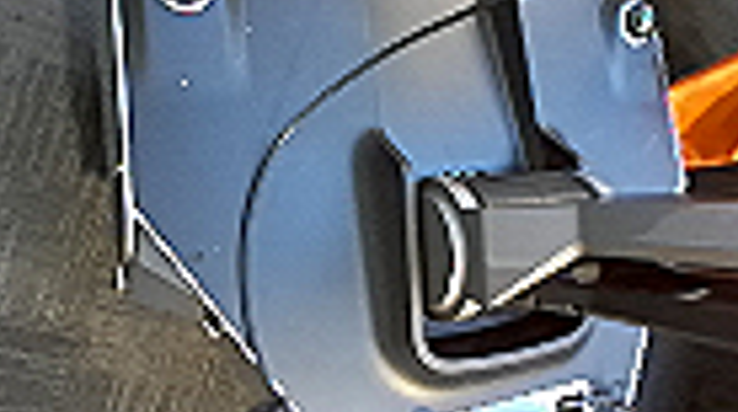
In the actual world, the spot at pixel (371, 179) is how far from the spot at pixel (526, 45)? Answer in millimetres.
Answer: 262 millimeters
Tell me how far into the scene the spot at pixel (521, 361) sits, measured from the camera. Answer in millimetres.
Answer: 494 millimeters
Which is nearer to us in this shot, the spot at pixel (590, 77) or the spot at pixel (131, 168)?
Answer: the spot at pixel (131, 168)
Depth check: which is nearer the camera, the spot at pixel (526, 45) or the spot at pixel (425, 264)?
Answer: the spot at pixel (425, 264)
Is it the spot at pixel (462, 88) or the spot at pixel (371, 179) that's farther from the camera?
Answer: the spot at pixel (462, 88)
